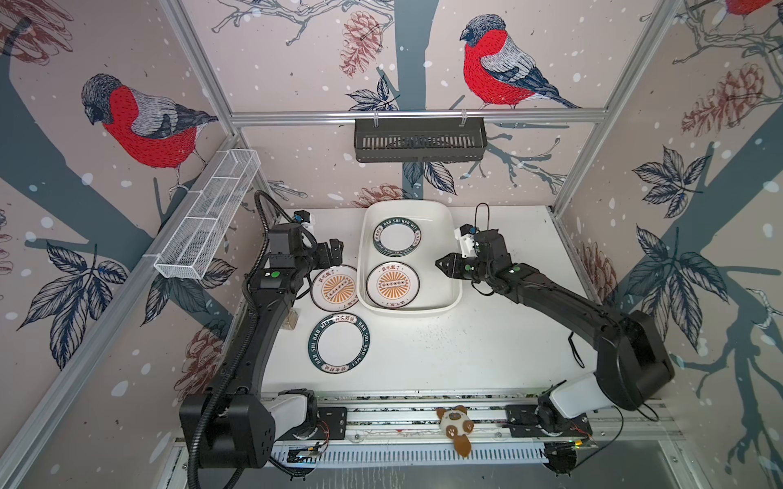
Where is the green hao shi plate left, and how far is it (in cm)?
(339, 343), 87.6 cm
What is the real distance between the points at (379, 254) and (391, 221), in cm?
15.7
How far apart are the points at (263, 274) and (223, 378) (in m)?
0.198
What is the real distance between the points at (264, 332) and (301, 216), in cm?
30.6
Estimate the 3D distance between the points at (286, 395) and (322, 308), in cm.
32.2
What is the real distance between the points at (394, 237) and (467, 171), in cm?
38.4
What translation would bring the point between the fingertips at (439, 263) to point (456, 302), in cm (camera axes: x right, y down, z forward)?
5.4, 11.5, 1.0
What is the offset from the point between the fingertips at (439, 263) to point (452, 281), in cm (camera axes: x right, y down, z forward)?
6.2, 7.0, 12.2
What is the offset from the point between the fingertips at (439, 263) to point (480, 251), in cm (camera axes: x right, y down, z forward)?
7.5, -4.6, -16.9
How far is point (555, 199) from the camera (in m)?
1.229
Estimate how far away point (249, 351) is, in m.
0.445
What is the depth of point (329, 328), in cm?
91.0
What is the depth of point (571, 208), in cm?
119.0
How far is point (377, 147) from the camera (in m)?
0.945
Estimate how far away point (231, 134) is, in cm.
96.9
